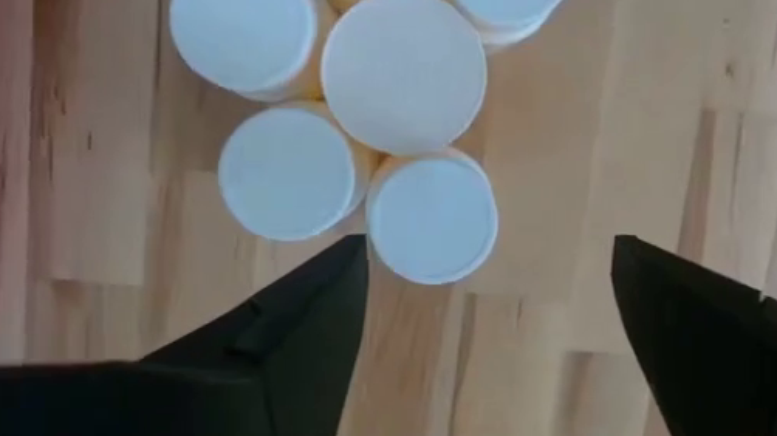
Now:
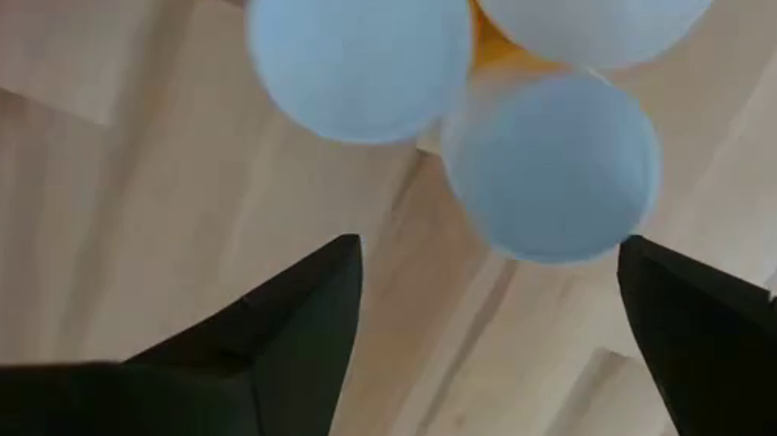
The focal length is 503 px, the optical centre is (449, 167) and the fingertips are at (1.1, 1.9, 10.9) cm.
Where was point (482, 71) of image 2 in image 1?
[375, 174]
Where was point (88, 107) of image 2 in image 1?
[125, 275]
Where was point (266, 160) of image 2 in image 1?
[259, 276]
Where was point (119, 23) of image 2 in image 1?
[135, 209]
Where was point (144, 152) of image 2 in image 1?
[171, 297]
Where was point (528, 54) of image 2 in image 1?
[394, 156]
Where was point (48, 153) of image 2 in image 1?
[101, 321]
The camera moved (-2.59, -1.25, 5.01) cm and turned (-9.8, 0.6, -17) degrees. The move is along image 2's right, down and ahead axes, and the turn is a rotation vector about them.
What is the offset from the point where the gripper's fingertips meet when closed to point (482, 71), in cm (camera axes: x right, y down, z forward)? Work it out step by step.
In image 1: (375, 174)
Lens distortion: small
With the camera's turn undone = (375, 174) rotated by (9.8, -0.6, 17) degrees = (383, 65)
Shift in x = 383 - 482 = -99 px
Pixels from centre = 383 - 449 = -66 px
Depth = (focal length * move right - pixels from centre * move ahead) / shift = (503 * (-2.59) - (-66) * 5.01) / (-99) = (-1302.77 - (-330.66)) / (-99) = -972.11 / (-99) = 9.8 cm
Right of the camera = (x - centre x) * depth / focal length = (482 - 449) * 9.8 / 503 = 0.6 cm
Down from the camera = (y - centre y) * depth / focal length = (71 - 167) * 9.8 / 503 = -1.9 cm
From the fingertips = (right, down, depth) - fingertips = (0.6, -1.9, 9.8) - (1.1, 1.9, 10.9) = (-0.5, -3.8, -1.1) cm
Between the fingers? no
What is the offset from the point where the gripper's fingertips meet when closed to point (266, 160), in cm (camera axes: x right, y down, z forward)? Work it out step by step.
In image 1: (259, 276)
Lens distortion: small
With the camera's turn undone = (259, 276) rotated by (9.8, -0.6, 17) degrees = (245, 130)
Shift in y = 130 - 160 = -30 px
Pixels from centre = 130 - 167 = -37 px
Depth = (focal length * move down - pixels from centre * move ahead) / shift = (503 * (-1.25) - (-37) * 5.01) / (-30) = (-628.75 - (-185.37)) / (-30) = -443.38 / (-30) = 14.8 cm
Right of the camera = (x - centre x) * depth / focal length = (266 - 449) * 14.8 / 503 = -5.4 cm
Down from the camera = (y - centre y) * depth / focal length = (160 - 167) * 14.8 / 503 = -0.2 cm
From the fingertips = (right, down, depth) - fingertips = (-5.4, -0.2, 14.8) - (1.1, 1.9, 10.9) = (-6.5, -2.1, 3.9) cm
Between the fingers? no
